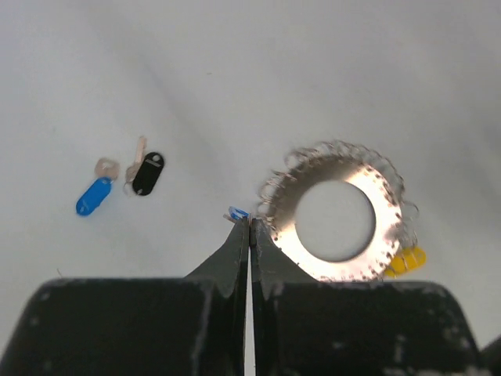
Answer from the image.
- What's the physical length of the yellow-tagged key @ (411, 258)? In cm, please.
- Roughly 4.6 centimeters.
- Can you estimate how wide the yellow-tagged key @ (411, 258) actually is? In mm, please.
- About 22 millimeters, judging by the image.
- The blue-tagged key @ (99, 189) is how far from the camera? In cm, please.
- The blue-tagged key @ (99, 189) sits about 31.3 centimeters away.
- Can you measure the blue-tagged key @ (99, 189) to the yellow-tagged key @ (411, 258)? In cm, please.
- About 33.4 centimeters.
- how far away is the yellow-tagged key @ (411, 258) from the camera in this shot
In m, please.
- Somewhere near 0.323 meters.
